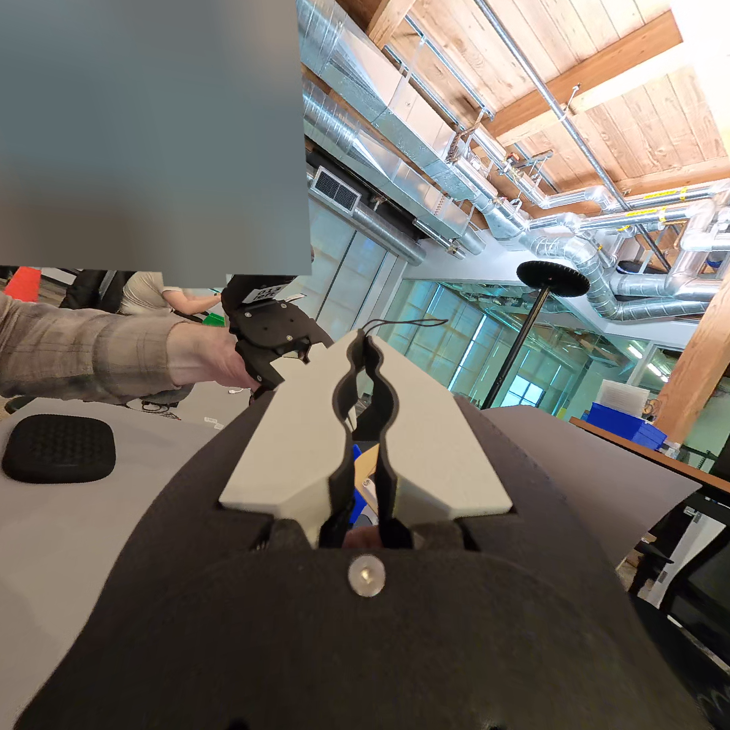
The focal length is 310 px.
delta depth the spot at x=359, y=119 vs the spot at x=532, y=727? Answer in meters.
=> 3.12 meters
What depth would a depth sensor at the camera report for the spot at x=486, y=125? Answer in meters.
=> 2.87 meters
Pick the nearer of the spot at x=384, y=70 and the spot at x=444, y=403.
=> The spot at x=444, y=403
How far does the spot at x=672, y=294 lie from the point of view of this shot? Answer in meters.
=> 2.45 meters
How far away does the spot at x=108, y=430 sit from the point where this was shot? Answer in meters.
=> 0.58 meters
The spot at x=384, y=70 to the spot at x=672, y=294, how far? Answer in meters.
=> 2.86 meters
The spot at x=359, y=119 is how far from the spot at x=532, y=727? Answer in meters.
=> 4.05 meters
